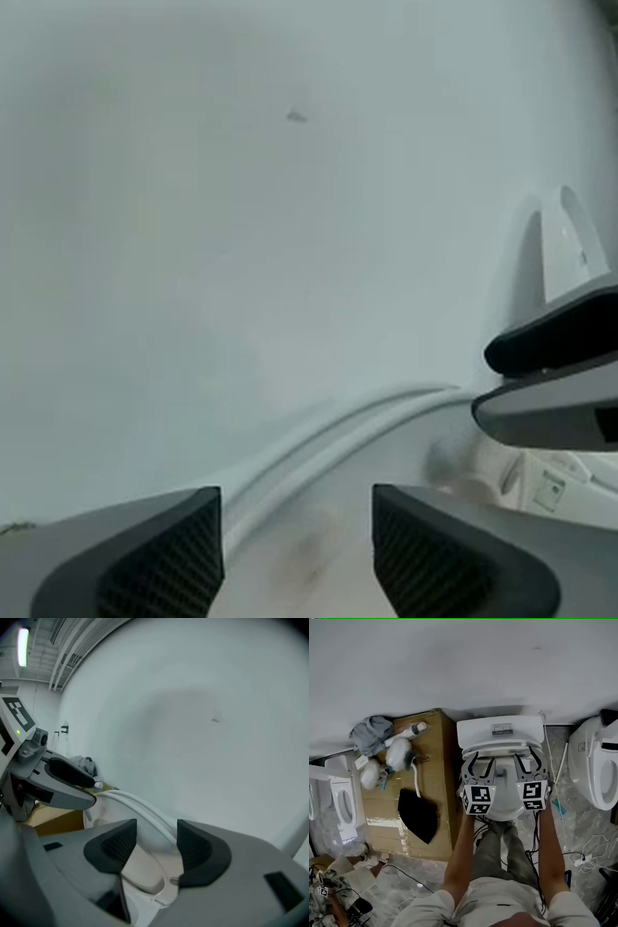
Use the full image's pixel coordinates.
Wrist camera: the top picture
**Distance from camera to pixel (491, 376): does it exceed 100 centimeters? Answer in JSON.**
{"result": false}

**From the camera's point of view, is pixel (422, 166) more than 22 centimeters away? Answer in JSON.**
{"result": true}

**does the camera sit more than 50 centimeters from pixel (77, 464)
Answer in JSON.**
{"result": false}

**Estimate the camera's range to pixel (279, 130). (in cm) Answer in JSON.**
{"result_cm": 33.8}

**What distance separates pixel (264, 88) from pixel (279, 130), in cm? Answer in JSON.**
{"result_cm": 5.1}

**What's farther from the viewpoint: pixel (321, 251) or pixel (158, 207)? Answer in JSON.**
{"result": "pixel (321, 251)"}

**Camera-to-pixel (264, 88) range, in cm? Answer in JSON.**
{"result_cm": 32.1}

